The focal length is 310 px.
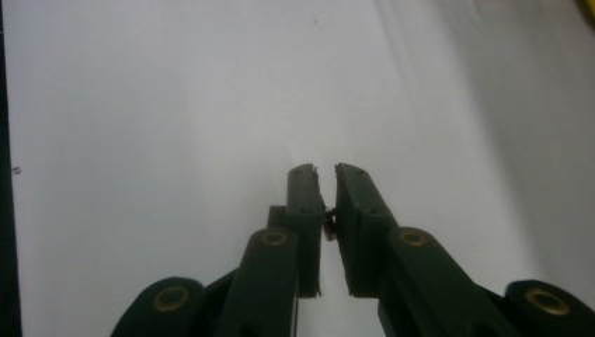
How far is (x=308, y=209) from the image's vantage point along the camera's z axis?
0.253ft

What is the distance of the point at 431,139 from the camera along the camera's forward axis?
153 millimetres

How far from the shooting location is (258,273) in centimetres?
5.9

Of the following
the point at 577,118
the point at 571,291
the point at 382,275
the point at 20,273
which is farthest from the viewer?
the point at 577,118

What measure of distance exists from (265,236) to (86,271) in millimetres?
96

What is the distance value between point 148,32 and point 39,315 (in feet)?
0.420

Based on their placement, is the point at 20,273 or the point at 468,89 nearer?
the point at 20,273

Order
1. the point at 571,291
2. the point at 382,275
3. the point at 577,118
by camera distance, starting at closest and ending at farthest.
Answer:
the point at 382,275
the point at 571,291
the point at 577,118

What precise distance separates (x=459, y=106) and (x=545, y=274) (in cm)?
9.2

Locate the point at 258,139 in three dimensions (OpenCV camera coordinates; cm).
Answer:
(-1.8, -1.3, 14.2)

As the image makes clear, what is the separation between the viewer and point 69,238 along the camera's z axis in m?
0.124

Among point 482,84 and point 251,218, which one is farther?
point 482,84

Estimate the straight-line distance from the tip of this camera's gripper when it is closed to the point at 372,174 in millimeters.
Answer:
43

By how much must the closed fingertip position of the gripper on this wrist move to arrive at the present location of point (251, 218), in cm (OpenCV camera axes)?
(-2.9, 1.5, 2.2)

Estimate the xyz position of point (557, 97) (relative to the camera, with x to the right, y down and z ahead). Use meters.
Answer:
(0.145, -0.039, 0.168)

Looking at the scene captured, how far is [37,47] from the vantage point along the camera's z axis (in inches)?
5.43

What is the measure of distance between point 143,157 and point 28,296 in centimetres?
6.8

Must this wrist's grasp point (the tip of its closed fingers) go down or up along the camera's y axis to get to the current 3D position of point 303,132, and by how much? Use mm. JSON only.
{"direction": "up", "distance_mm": 23}

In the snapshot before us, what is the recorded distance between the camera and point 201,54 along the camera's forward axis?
147 mm

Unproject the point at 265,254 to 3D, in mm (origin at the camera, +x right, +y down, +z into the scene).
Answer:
(-7, 18, 65)

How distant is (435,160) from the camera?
151 millimetres

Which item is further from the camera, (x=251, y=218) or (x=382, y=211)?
(x=251, y=218)

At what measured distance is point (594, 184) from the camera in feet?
0.524

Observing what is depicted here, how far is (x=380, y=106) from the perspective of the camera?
153 millimetres

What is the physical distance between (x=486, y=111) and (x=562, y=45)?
0.224ft

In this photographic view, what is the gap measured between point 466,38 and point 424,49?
28 millimetres

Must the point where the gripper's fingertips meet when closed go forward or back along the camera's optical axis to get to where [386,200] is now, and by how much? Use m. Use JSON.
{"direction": "forward", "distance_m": 0.031}
